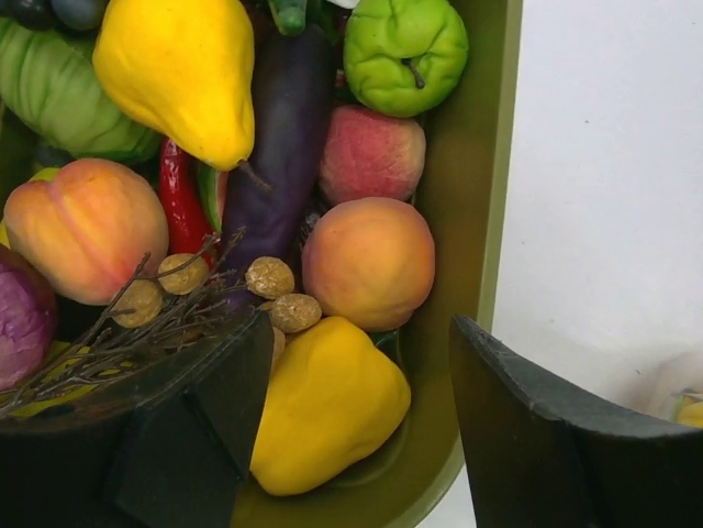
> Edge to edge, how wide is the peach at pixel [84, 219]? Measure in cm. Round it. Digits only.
6
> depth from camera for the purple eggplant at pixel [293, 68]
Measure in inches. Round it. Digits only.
10
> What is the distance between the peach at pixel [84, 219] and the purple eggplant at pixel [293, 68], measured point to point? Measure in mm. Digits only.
126
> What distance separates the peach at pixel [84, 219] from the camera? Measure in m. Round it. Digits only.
0.22
